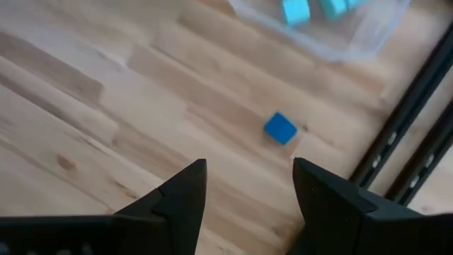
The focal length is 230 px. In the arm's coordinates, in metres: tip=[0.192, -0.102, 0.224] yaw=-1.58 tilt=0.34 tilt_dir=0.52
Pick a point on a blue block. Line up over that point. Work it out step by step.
Blue block: at (280, 128)
Going straight down, the gripper lands at: (266, 130)
Gap right in the picture ≈ 0.020 m
Gap up in the picture ≈ 0.003 m
Picture right, in the arm's axes = (cos(yaw), sin(yaw)) = (cos(-1.58), sin(-1.58)) = (-0.009, -1.000)
Picture up, in the arm's axes = (-sin(yaw), cos(yaw)) = (1.000, -0.009)
Move = gap right × picture right + gap up × picture up = 0.020 × (-0.009, -1.000) + 0.003 × (1.000, -0.009) = (0.003, -0.020) m
New position = tip + move = (0.192, -0.102) + (0.003, -0.020) = (0.195, -0.122) m
Distance to move = √(0.003² + (-0.020)²) = 0.02022 m
Lined up already (within 0.02 m)? 0.02022 ≥ 0.02, so no
